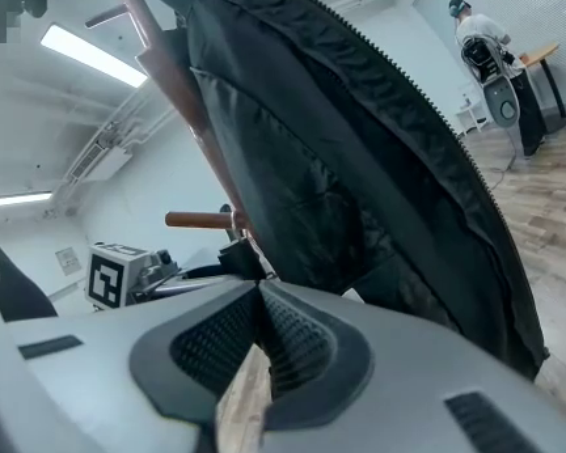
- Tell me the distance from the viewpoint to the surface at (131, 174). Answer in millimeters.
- Around 3010 mm
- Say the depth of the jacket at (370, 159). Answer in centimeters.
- Around 10.1 cm
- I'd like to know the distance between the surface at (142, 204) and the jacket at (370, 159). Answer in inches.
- Around 157.9 in
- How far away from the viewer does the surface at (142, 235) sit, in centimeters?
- Around 325.3 cm
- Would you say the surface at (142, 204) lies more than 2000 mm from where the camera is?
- Yes
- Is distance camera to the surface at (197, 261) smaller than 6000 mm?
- Yes
